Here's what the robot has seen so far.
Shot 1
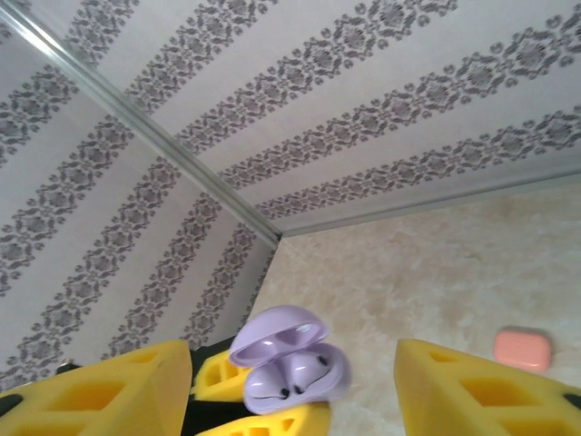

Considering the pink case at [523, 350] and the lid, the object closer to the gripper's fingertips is the lid.
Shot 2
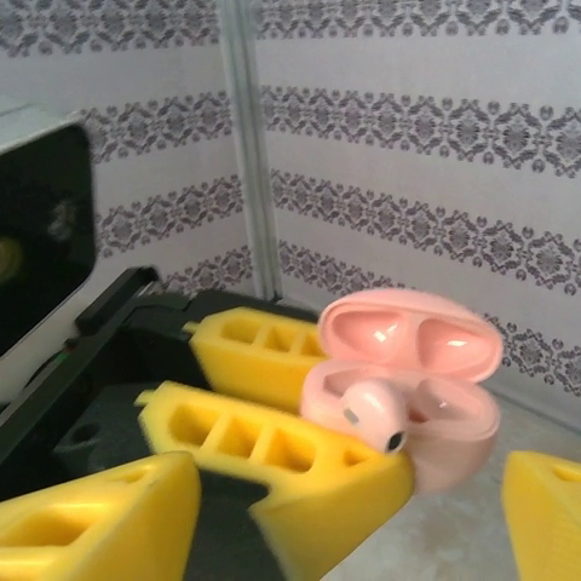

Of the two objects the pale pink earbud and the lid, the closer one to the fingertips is the pale pink earbud.
